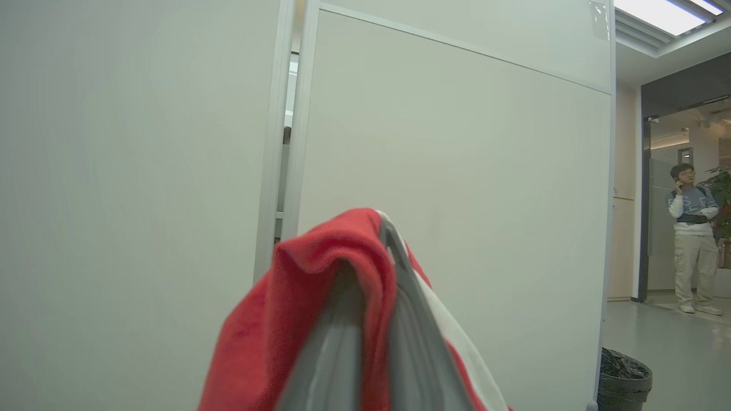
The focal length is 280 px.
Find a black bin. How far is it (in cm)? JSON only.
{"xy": [625, 374], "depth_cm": 92.3}
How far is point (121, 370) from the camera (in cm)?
53.3
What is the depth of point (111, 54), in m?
0.540
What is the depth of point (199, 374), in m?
0.565
